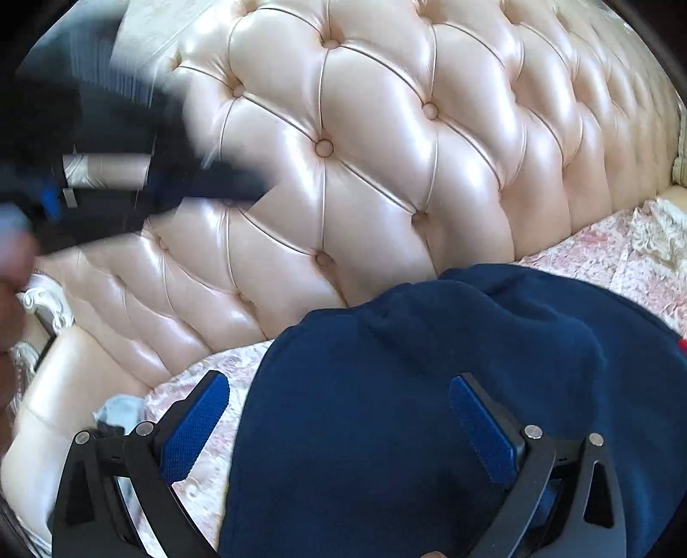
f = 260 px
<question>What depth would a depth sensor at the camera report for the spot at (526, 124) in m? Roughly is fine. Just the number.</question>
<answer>0.24</answer>
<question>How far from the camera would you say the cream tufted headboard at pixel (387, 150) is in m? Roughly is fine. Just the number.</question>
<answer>0.28</answer>
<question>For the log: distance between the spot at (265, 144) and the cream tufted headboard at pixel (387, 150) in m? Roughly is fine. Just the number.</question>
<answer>0.15</answer>
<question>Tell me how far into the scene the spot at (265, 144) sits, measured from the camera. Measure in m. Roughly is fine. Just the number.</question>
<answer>0.27</answer>
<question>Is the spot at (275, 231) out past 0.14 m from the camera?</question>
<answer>Yes</answer>
